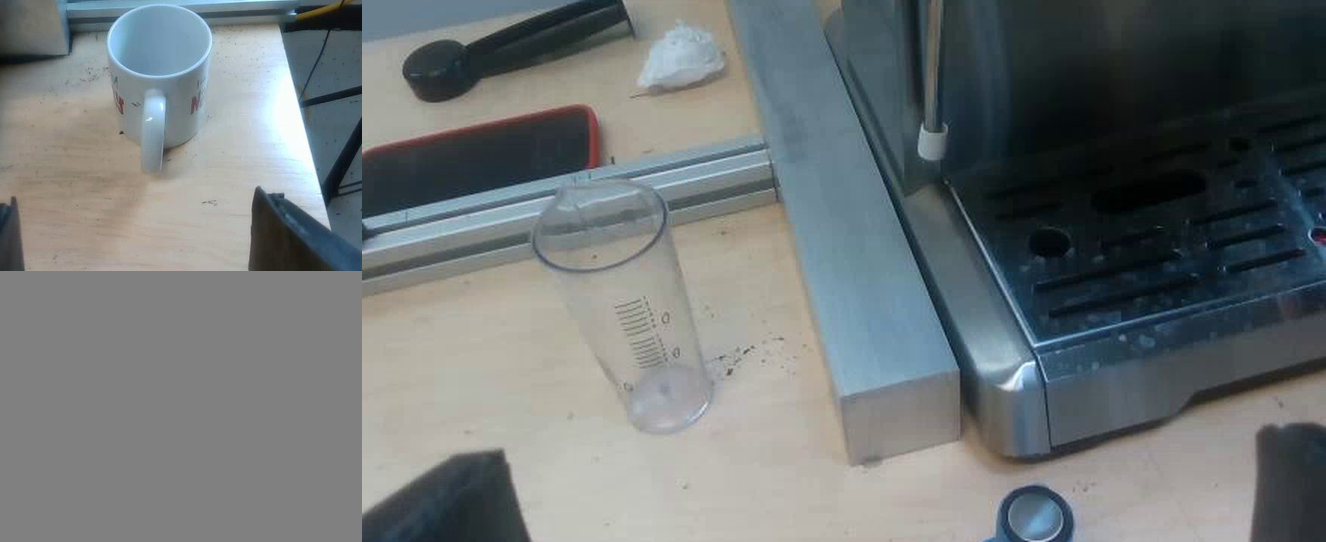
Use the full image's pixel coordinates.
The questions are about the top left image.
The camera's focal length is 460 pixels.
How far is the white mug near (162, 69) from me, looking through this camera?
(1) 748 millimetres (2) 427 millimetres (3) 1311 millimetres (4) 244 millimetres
2
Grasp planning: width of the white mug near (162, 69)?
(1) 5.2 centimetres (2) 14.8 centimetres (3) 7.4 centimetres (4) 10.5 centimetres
3
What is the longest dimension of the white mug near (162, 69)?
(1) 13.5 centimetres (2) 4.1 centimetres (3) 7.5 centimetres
1
